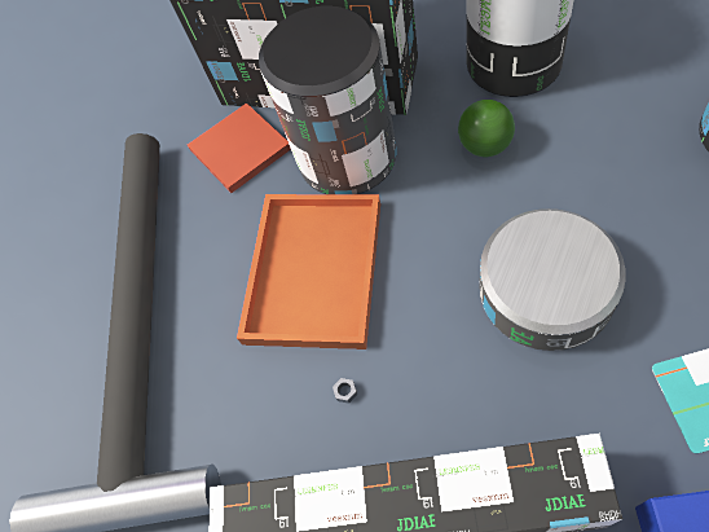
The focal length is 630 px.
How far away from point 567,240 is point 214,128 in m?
0.283

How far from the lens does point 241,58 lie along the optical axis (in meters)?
0.466

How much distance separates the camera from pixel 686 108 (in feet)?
1.466

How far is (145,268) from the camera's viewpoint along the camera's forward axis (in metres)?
0.431

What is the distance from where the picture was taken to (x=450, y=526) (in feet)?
0.989

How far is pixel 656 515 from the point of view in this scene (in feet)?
0.974

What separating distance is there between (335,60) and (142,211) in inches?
7.06

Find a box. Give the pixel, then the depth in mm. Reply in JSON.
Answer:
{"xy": [412, 506], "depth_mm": 309}

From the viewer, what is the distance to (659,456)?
34.1 cm

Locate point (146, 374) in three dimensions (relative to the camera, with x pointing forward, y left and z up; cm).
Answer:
(40.1, 12.9, -6.8)

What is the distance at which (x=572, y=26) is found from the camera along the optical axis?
1.644ft

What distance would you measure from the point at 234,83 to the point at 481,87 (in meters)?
0.190

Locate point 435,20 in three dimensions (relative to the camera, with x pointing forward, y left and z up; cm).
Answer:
(52.8, -6.9, 20.7)

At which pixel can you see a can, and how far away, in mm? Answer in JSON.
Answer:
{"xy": [519, 13], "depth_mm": 405}

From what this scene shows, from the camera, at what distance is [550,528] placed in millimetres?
295
